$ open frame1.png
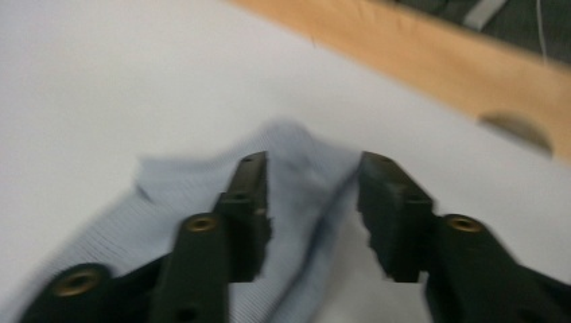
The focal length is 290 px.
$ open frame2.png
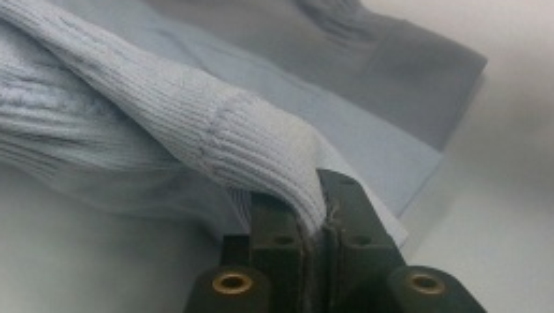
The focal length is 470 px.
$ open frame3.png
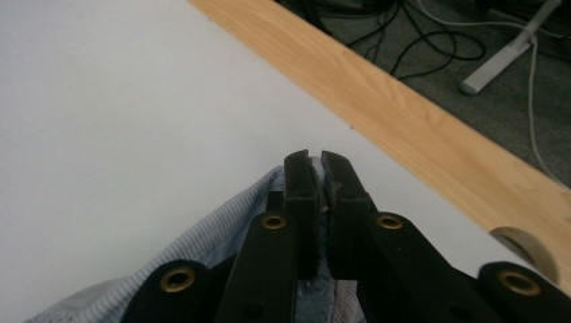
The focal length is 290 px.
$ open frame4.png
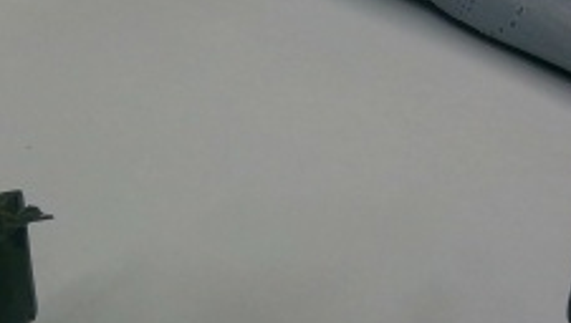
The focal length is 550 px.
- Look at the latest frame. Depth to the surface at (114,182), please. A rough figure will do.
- Roughly 18 centimeters
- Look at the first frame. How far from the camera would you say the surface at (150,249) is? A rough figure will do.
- Roughly 15 centimeters
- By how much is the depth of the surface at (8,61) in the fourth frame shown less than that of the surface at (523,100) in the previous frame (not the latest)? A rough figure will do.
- 94 centimeters
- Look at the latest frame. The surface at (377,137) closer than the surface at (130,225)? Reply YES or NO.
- NO
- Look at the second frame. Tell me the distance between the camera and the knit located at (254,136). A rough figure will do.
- Roughly 10 centimeters
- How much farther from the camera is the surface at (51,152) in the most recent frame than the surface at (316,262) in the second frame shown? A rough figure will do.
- 10 centimeters
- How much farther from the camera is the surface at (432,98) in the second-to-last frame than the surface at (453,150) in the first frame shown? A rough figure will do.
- 97 centimeters
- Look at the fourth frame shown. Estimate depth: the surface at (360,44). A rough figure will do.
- Roughly 26 centimeters
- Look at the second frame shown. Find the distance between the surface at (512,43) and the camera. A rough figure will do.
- Roughly 31 centimeters
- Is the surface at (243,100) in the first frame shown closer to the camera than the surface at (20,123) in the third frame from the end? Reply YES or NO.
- NO
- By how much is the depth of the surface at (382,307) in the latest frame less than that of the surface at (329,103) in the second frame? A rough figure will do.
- 9 centimeters
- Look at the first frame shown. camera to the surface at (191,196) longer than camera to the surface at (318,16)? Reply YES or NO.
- NO
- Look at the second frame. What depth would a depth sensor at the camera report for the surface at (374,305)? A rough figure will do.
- Roughly 8 centimeters
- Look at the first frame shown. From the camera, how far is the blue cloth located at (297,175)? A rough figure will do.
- Roughly 17 centimeters
